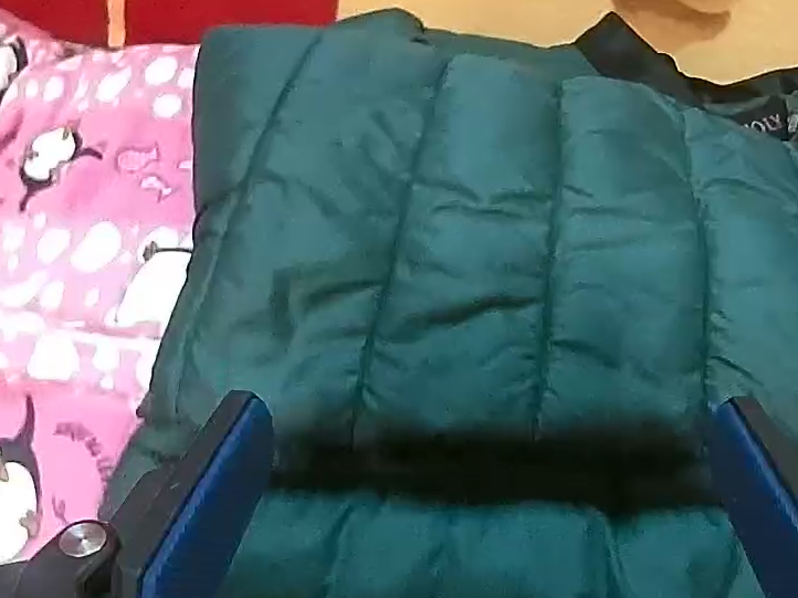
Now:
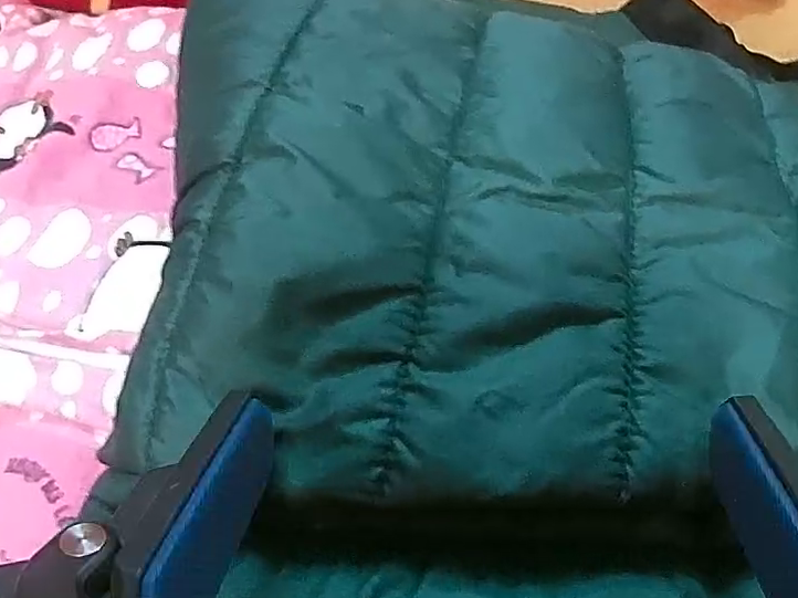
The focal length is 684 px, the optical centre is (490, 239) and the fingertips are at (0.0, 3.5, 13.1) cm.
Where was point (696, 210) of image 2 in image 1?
[612, 220]
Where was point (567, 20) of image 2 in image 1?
[519, 59]
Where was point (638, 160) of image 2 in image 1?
[565, 180]
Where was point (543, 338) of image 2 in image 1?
[476, 319]
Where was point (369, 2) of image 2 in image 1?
[350, 52]
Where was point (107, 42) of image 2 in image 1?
[127, 77]
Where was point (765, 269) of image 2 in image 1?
[665, 266]
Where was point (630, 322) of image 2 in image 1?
[547, 307]
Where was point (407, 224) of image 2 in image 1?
[376, 233]
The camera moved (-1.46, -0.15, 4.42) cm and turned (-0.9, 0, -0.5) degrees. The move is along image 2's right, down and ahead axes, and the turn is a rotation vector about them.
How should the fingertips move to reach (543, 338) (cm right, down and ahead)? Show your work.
In image 1: (476, 319)
Lens distortion: small
Without the rotation = (476, 319) rotated by (0.9, 0, 0.5) degrees = (475, 308)
Shift in x = 475 − 543 = -68 px
Pixels from centre = 475 − 490 = -15 px
Depth = (focal length × move right − pixels from centre × move ahead) / shift = (684 × (-1.46) − (-15) × 4.42) / (-68) = (-998.64 − (-66.3)) / (-68) = -932.34 / (-68) = 13.7 cm
Right of the camera = (x − centre x) × depth / focal length = (543 − 490) × 13.7 / 684 = 1.1 cm
Down from the camera = (y − centre y) × depth / focal length = (338 − 239) × 13.7 / 684 = 2.0 cm
From the fingertips = (right, down, depth) − fingertips = (1.1, 2.0, 13.7) − (0.0, 3.5, 13.1) = (1.1, -1.5, 0.6) cm
Between the fingers? maybe
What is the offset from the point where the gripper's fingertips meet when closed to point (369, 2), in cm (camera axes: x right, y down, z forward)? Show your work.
In image 1: (350, 52)
Lens distortion: too large to triangulate
Estimated depth ≈ 19.9 cm
Right of the camera ≈ -3.7 cm
Down from the camera ≈ -7.3 cm
From the fingertips = (right, down, depth) − fingertips = (-3.7, -7.3, 19.9) − (0.0, 3.5, 13.1) = (-3.7, -10.8, 6.8) cm
Between the fingers? no
